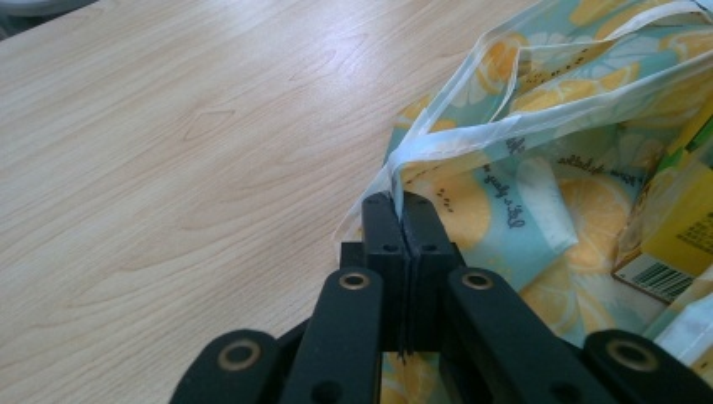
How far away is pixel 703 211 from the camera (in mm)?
100

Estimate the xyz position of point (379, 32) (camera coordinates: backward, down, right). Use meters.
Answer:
(-0.235, -0.109, 0.014)

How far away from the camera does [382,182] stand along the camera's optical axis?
11.9 centimetres

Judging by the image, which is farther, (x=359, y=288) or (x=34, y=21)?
(x=34, y=21)

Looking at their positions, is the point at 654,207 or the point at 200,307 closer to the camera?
the point at 654,207

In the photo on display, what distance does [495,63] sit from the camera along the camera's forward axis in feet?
0.460

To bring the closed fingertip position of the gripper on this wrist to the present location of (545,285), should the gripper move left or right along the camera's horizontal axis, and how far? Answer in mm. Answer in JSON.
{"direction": "right", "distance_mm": 53}

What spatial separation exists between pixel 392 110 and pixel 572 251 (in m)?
0.109

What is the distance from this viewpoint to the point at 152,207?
174mm

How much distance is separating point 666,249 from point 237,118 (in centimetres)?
19.6

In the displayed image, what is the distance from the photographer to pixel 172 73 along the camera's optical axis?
22.9 centimetres

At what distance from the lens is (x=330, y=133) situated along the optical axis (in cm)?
19.1

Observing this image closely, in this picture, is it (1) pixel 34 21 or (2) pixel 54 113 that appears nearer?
(2) pixel 54 113

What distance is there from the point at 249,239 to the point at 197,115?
9.1 cm

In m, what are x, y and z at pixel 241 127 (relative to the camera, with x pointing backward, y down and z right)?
(-0.199, -0.041, -0.063)

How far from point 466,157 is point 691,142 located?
84 millimetres

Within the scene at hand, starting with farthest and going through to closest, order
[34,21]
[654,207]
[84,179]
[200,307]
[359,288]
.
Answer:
[34,21], [84,179], [200,307], [654,207], [359,288]

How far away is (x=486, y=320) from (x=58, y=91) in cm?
28.3

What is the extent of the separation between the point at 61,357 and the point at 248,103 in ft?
0.475

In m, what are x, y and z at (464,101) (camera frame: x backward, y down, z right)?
(-0.136, -0.037, 0.040)

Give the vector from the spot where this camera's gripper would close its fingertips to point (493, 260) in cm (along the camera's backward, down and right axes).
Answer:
(-0.2, 1.1, 3.4)

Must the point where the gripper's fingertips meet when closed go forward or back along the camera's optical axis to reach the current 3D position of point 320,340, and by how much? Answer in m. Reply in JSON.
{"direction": "back", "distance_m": 0.057}

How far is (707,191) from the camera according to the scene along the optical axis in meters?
0.101

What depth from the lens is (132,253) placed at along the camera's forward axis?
0.162 m

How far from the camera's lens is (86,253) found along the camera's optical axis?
0.164 metres

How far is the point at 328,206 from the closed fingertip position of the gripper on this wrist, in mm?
59

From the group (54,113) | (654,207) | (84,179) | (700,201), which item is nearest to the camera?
(700,201)
